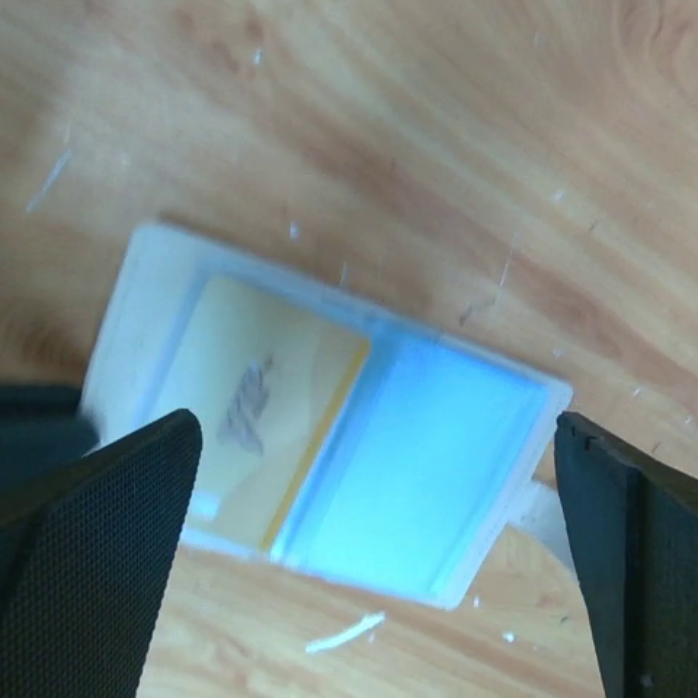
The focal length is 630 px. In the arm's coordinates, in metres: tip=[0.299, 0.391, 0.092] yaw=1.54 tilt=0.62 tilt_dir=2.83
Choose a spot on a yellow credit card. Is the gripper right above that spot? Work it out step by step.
Yellow credit card: at (268, 362)
Where the gripper would land: (346, 351)
Offset right in the image: about -0.026 m
Offset up in the image: about -0.002 m
Image right, in the arm's axes = (cos(yaw), sin(yaw)) = (cos(1.54), sin(1.54)) = (0.031, 1.000)
Image up, in the arm's axes = (-sin(yaw), cos(yaw)) = (-1.000, 0.031)
Move = offset right * image right + offset up * image up = -0.026 * (0.031, 1.000) + (-0.002) * (-1.000, 0.031) = (0.001, -0.026) m
New position = tip + move = (0.299, 0.391) + (0.001, -0.026) = (0.300, 0.365) m
Distance to move = sqrt(0.001^2 + (-0.026)^2) = 0.026 m
Lined up (within 0.02 m)? 0.026 >= 0.02, so no
